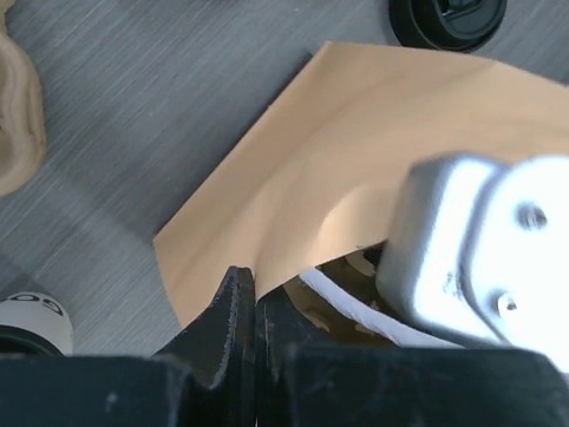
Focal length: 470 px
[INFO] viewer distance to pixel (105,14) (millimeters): 334
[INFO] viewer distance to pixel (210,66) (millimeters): 364
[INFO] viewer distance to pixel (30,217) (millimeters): 337
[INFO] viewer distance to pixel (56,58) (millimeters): 328
